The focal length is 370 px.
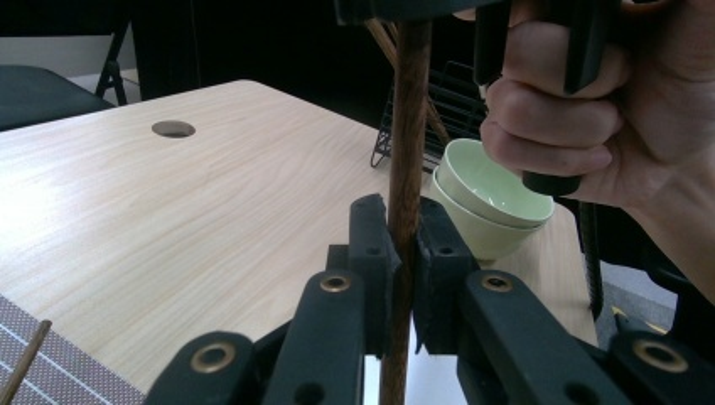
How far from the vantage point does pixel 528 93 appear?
13.8cm

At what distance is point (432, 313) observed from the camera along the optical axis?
3.05 inches

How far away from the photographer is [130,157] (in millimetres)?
385

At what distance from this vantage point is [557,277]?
0.397 meters

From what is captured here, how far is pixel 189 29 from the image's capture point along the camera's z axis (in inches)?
53.54

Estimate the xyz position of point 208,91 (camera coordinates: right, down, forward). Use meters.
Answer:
(-0.238, -0.176, 0.583)

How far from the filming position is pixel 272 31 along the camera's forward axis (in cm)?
125.2

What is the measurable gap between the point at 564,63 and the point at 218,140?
1.365 feet

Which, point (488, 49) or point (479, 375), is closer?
point (479, 375)

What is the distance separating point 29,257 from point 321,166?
296mm

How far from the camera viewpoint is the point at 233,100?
57.8 cm

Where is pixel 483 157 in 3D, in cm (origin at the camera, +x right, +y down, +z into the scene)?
(14.0, -4.9, 40.5)

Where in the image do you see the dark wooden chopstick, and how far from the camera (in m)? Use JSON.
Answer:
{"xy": [407, 169], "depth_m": 0.084}

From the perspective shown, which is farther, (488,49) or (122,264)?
(122,264)

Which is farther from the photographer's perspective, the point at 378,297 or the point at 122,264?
the point at 122,264

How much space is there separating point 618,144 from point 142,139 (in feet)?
1.471

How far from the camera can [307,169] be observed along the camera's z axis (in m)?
0.454

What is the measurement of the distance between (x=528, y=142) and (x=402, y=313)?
3.91 inches

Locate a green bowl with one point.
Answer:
[489, 194]
